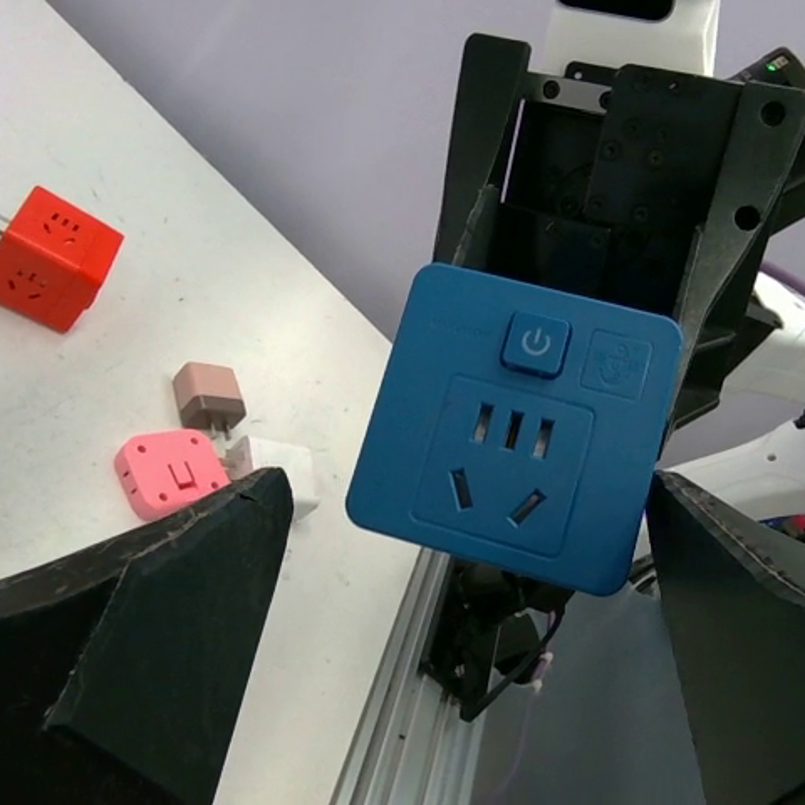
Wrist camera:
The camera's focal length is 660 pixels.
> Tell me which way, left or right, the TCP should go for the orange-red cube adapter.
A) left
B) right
A
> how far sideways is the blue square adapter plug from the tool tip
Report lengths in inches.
0.5 inches to the right
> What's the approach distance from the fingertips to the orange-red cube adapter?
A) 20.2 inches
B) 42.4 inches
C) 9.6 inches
C
